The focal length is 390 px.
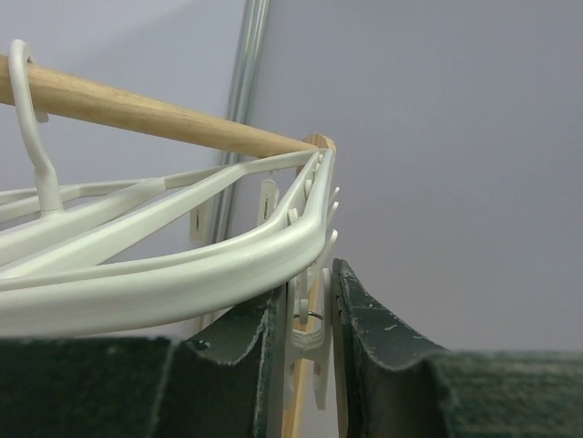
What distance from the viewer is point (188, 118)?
12.74 inches

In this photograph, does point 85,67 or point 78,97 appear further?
point 85,67

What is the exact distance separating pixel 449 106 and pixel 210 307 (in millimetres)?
570

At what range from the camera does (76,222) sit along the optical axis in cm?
26.5

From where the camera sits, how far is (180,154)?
69.9 centimetres

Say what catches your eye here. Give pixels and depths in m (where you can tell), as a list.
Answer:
- white clip (306, 333): 0.134 m
- hanger (145, 283)

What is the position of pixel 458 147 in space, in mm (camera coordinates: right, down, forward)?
(246, -105, 565)

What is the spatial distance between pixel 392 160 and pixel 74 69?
1.552 feet

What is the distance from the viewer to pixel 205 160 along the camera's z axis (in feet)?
2.426

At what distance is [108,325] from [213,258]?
0.090 ft

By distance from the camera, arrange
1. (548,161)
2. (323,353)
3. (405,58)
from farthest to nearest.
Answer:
(405,58)
(548,161)
(323,353)

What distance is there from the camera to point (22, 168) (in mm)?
533

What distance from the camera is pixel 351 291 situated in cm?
10.9

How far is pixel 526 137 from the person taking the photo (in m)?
0.517

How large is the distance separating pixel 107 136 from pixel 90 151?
3.2 cm

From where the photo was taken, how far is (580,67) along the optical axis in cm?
48.2

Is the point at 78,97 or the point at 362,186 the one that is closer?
the point at 78,97

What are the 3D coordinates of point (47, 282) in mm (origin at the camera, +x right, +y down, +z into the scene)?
(-56, 15, 93)
